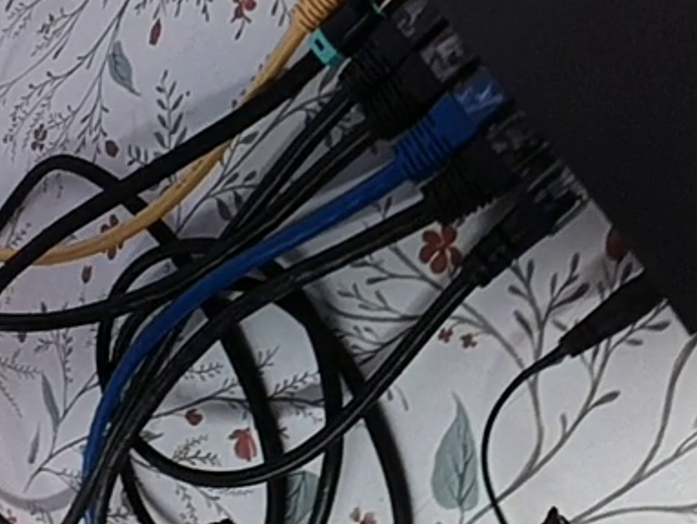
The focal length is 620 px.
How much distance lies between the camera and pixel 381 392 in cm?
16.3

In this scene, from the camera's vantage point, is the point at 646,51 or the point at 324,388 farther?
the point at 324,388

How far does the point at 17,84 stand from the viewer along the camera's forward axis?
28.9cm

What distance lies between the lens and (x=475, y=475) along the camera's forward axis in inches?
6.29

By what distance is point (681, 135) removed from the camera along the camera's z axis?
4.30 inches

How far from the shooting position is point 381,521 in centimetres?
17.5

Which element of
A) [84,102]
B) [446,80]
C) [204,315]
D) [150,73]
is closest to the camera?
[446,80]

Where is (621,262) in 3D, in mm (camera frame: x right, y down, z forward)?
(66, 1, 140)

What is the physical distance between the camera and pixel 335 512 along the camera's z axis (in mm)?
184

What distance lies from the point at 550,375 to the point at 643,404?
0.025m

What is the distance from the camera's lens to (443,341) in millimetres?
165

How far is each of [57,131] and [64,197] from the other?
0.107 ft

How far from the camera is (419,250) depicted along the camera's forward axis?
168 mm

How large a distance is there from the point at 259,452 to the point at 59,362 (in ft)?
0.402

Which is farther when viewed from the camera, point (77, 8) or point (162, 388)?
point (77, 8)

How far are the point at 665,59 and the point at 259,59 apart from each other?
132 mm

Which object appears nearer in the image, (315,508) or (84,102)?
(315,508)

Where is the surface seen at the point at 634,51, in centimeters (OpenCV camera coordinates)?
(5.9, -4.3, 11.4)

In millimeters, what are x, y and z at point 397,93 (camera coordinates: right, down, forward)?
(12, -42, 153)

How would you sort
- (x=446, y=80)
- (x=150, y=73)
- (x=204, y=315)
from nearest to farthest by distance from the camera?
1. (x=446, y=80)
2. (x=204, y=315)
3. (x=150, y=73)

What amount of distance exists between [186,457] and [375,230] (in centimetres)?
12.2

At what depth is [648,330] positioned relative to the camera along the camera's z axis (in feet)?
0.447

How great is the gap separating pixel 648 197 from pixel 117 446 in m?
0.180
